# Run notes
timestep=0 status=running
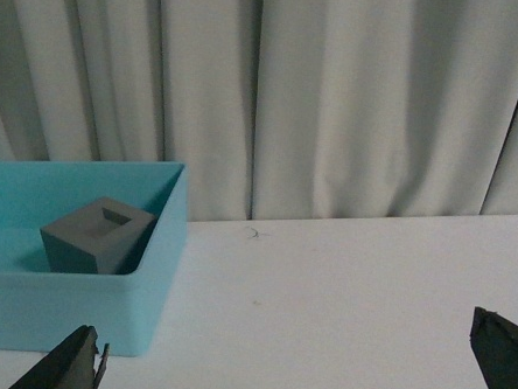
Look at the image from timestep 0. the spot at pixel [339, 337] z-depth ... 46 centimeters
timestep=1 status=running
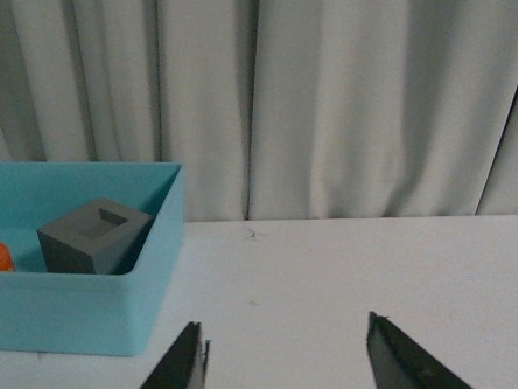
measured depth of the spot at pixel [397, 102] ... 60 centimeters
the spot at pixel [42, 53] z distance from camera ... 52 centimeters
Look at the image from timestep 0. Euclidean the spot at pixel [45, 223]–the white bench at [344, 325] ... 43 centimeters
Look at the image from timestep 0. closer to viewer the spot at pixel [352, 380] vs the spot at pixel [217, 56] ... the spot at pixel [352, 380]
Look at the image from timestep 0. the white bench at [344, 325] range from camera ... 48 centimeters
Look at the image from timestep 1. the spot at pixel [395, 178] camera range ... 66 centimeters
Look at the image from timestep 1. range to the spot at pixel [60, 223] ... 49 centimeters
